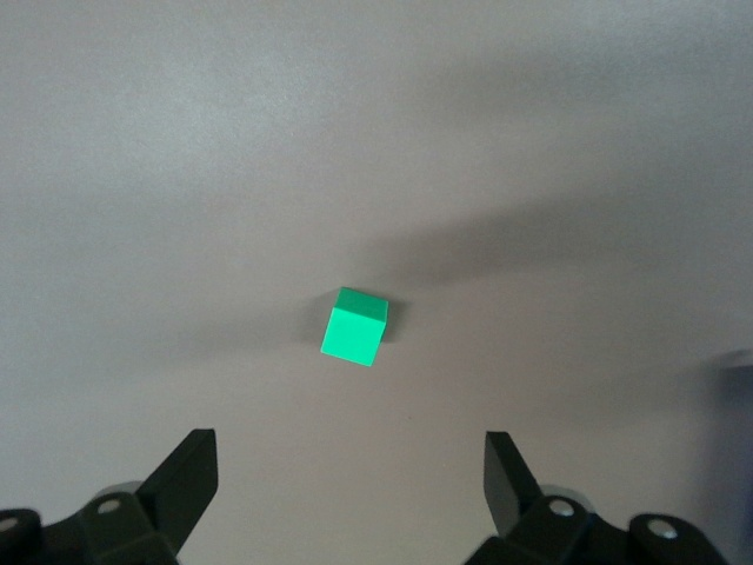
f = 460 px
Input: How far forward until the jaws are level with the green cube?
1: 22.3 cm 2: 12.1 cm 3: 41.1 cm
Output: 2: 12.1 cm
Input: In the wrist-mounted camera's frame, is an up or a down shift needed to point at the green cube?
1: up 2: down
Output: 1: up
